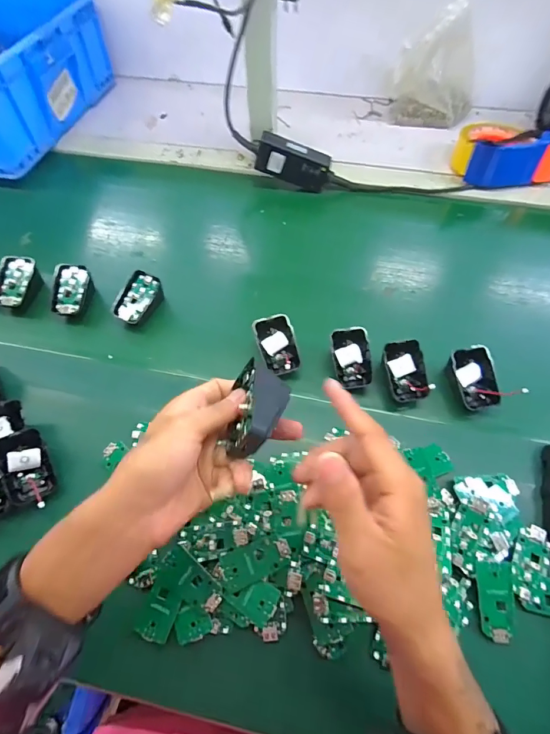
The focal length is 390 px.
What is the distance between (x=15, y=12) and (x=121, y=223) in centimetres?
102.0

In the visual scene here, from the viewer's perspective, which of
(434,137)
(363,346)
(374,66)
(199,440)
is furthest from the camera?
(374,66)

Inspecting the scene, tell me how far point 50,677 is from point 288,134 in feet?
2.653

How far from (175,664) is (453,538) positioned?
275 mm

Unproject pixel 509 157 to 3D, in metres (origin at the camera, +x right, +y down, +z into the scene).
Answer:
(0.356, -0.318, 0.592)

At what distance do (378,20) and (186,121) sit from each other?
50.7cm

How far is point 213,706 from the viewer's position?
331mm

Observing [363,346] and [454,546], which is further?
[363,346]

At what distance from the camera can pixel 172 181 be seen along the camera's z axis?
2.721ft

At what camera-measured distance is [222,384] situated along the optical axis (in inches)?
12.51

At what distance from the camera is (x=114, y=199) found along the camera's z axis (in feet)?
2.664

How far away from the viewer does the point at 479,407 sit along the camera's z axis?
433 mm

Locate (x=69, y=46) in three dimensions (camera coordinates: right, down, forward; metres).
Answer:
(-0.369, -0.574, 0.691)

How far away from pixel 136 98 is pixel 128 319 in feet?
1.980

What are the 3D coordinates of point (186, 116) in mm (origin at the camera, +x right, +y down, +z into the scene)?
(-178, -501, 774)

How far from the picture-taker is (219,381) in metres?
0.319

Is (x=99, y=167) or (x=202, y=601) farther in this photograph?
(x=99, y=167)

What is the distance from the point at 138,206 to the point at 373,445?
79.7cm

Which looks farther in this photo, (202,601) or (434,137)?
(434,137)

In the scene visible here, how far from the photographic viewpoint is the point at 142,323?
50.6 cm

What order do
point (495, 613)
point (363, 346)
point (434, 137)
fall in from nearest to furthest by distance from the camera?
point (495, 613)
point (363, 346)
point (434, 137)

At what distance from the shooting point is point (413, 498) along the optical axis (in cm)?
22.6

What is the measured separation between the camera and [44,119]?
26.54 inches
